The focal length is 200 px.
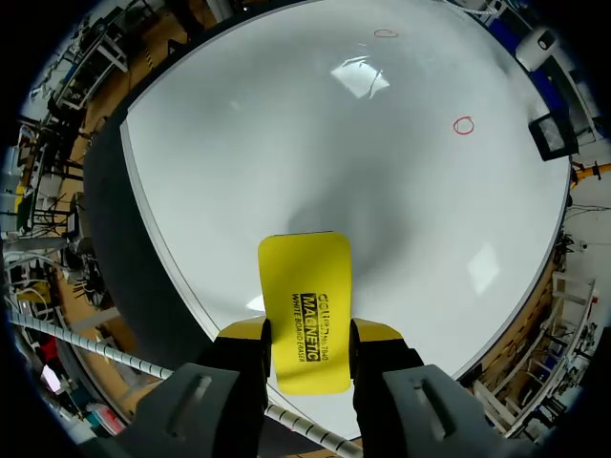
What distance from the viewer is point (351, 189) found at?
160 millimetres

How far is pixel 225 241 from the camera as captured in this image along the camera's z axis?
0.164 meters

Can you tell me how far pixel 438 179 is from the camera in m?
0.158

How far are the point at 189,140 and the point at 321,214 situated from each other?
0.509 feet

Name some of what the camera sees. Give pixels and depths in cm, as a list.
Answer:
- eraser [305,305]: 9.4 cm

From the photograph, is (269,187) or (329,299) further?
(269,187)

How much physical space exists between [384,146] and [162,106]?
0.267m

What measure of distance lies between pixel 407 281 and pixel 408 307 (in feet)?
0.084

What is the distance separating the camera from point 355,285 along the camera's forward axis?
0.161m

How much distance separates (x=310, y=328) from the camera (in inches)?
3.70

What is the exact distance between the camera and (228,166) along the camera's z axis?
6.42 inches

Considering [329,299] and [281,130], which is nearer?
[329,299]

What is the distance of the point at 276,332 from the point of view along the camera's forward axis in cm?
9.5

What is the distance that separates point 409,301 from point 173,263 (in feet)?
0.750

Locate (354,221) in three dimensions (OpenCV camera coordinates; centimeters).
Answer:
(3.6, -0.9, 16.1)

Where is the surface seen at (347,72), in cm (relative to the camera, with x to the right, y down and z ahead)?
(3.8, -16.9, 15.9)

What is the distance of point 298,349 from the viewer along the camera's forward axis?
94mm

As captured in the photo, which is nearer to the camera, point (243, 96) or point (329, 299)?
point (329, 299)
